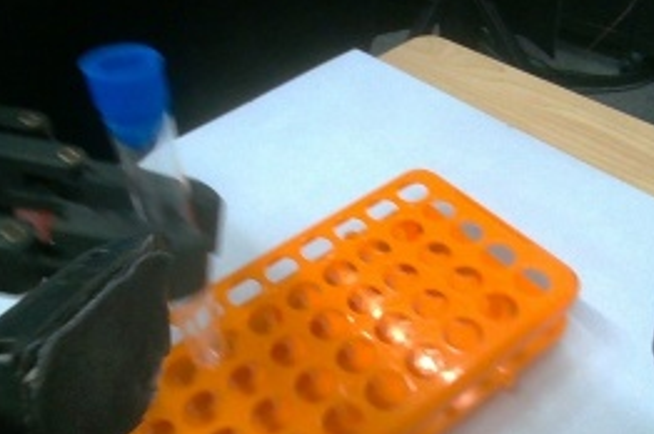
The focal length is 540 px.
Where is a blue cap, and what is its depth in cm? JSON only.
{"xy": [123, 68], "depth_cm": 11.7}
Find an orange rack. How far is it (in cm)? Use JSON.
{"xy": [388, 320], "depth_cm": 25.8}
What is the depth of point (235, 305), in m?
0.273
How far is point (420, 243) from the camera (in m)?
0.288
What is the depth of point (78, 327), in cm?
6.6
